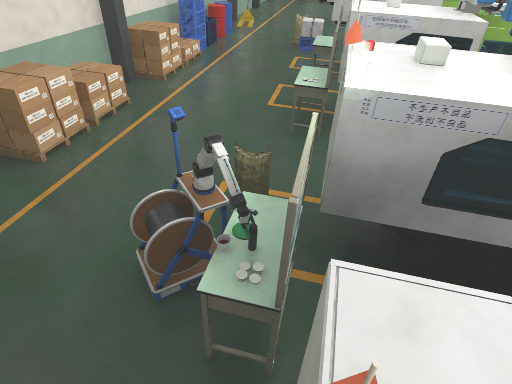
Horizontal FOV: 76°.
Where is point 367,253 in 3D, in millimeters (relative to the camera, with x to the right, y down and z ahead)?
(1109, 612, 3261)

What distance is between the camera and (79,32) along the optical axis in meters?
5.71

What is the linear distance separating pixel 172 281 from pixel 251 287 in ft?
3.44

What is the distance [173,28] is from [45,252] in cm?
568.5

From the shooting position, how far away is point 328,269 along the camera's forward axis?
0.84m

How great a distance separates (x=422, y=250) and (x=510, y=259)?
24.33 inches

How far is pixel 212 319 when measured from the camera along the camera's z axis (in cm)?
261.6

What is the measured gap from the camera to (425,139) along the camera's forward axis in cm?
202.2

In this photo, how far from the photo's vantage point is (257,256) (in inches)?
83.08

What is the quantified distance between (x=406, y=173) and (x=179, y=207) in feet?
5.86

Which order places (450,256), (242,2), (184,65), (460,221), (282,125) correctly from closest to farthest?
1. (460,221)
2. (450,256)
3. (282,125)
4. (184,65)
5. (242,2)

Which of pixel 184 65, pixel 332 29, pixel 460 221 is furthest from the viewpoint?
pixel 332 29

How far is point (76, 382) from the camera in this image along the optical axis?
7.231 ft

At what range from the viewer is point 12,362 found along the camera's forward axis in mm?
2289

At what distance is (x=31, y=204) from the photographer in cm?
363.4

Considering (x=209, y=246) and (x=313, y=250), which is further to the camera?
(x=313, y=250)

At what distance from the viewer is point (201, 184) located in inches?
98.58

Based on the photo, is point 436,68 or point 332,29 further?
point 332,29

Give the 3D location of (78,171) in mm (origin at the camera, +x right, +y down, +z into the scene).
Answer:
(-2266, -262, 4185)

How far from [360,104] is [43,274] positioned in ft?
9.68

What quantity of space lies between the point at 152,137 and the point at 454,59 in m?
3.96

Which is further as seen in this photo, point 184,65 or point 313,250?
point 184,65

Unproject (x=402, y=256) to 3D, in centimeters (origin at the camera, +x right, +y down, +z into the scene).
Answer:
(130.4, 57.4, 291.7)
